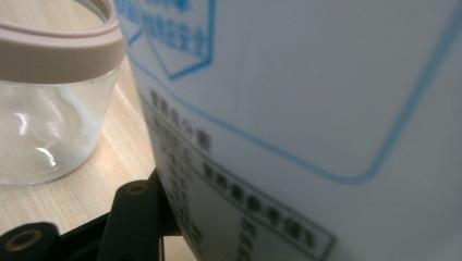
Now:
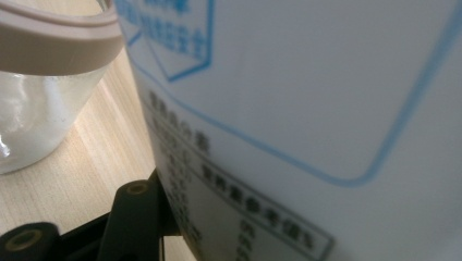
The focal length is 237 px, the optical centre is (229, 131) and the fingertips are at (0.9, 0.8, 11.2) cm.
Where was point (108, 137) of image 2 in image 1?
[133, 141]
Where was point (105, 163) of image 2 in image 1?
[134, 164]
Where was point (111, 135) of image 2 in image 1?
[136, 139]
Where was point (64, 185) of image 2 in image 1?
[102, 185]
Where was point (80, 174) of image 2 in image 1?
[114, 175]
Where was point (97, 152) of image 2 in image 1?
[126, 156]
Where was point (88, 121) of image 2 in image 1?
[114, 129]
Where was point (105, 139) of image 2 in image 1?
[131, 143]
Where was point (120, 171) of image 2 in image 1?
[148, 169]
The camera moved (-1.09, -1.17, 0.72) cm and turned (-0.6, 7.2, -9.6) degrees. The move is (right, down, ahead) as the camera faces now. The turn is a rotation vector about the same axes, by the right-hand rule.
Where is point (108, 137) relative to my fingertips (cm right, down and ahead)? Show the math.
Match in image 1: (133, 141)
Lens distortion: small
With the camera's turn undone = (133, 141) rotated by (0.6, -7.2, 9.6) degrees = (96, 119)
Parallax in y = 119 - 137 = -18 px
Pixels from centre = 119 - 131 = -12 px
Depth = (focal length × move down - pixels from centre × move ahead) / parallax = (237 × (-1.17) - (-12) × 0.72) / (-18) = (-277.29 - (-8.64)) / (-18) = -268.65 / (-18) = 14.9 cm
Right of the camera = (x - centre x) × depth / focal length = (108 - 229) × 14.9 / 237 = -7.6 cm
Down from the camera = (y - centre y) × depth / focal length = (137 - 131) × 14.9 / 237 = 0.4 cm
From the fingertips = (right, down, depth) - fingertips = (-7.6, 0.4, 14.9) - (0.9, 0.8, 11.2) = (-8.5, -0.4, 3.7) cm
Would the fingertips close on that exact spot? no
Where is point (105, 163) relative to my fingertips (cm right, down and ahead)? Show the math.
Match in image 1: (134, 164)
Lens distortion: small
With the camera's turn undone = (134, 164) rotated by (0.6, -7.2, 9.6) degrees = (93, 144)
Parallax in y = 144 - 163 = -19 px
Pixels from centre = 144 - 131 = 13 px
Depth = (focal length × move down - pixels from centre × move ahead) / parallax = (237 × (-1.17) - 13 × 0.72) / (-19) = (-277.29 - 9.36) / (-19) = -286.65 / (-19) = 15.1 cm
Right of the camera = (x - centre x) × depth / focal length = (105 - 229) × 15.1 / 237 = -7.9 cm
Down from the camera = (y - centre y) × depth / focal length = (163 - 131) × 15.1 / 237 = 2.0 cm
From the fingertips = (right, down, depth) - fingertips = (-7.9, 2.0, 15.1) - (0.9, 0.8, 11.2) = (-8.8, 1.2, 3.9) cm
Would the fingertips close on that exact spot? no
